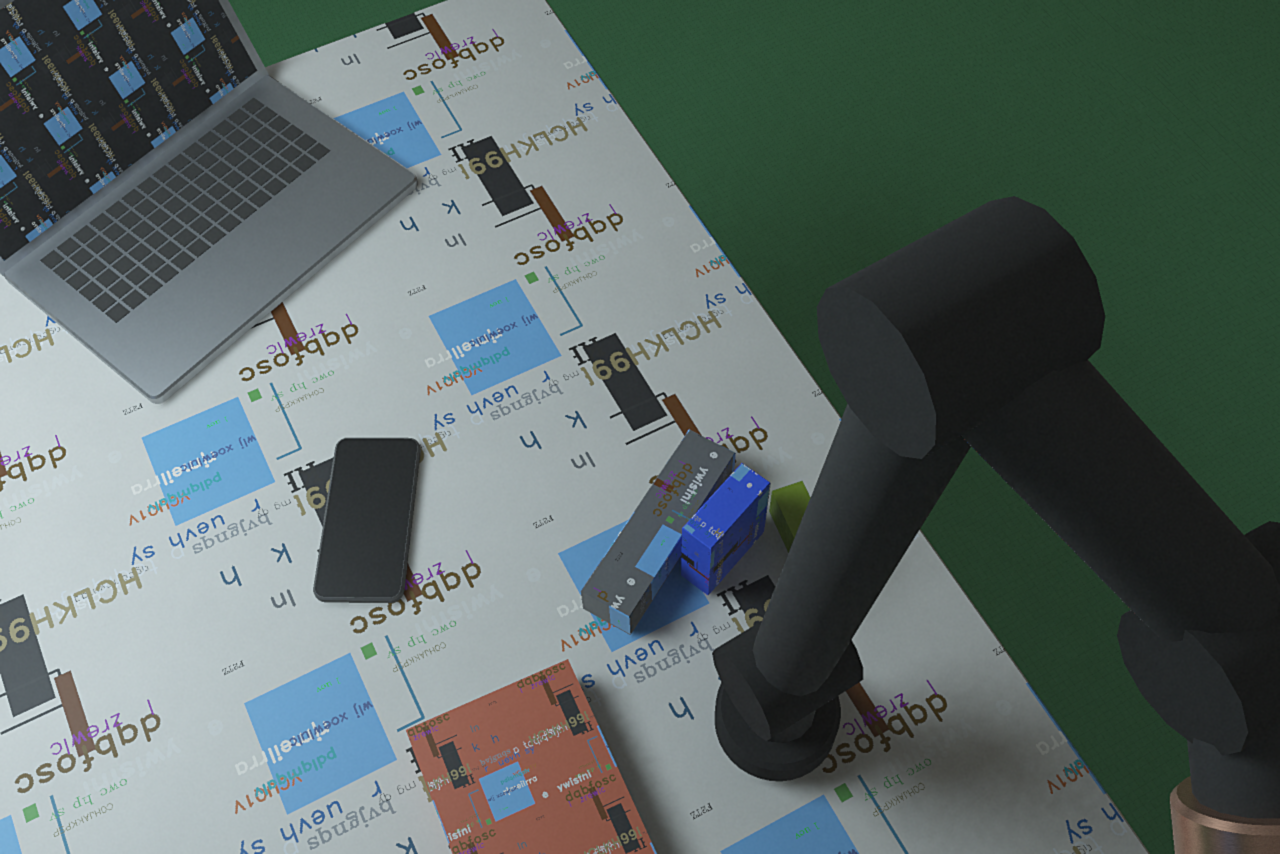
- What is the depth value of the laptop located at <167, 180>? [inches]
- It's about 50.6 in away.
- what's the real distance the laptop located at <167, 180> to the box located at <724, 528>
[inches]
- Somewhere around 26.2 in.
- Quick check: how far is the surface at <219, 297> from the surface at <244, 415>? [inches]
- Approximately 4.9 in.
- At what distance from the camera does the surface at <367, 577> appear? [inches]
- Close to 42.2 in.
